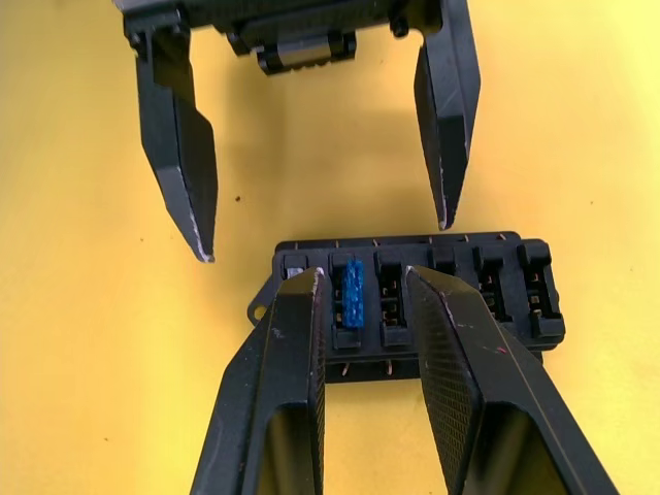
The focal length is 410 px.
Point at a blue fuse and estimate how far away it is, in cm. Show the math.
Position in the image: (354, 275)
Edge pixels: (353, 261), (353, 327)
Size in pixels = 327 - 261 = 66 px
Actual size ≈ 2.0 cm
Distance = focal length · actual size / size in pixels = 410 · 2.0 / 66 = 12.4 cm
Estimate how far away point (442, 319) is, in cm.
7.3
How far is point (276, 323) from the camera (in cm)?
7.2
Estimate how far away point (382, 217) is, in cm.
16.1
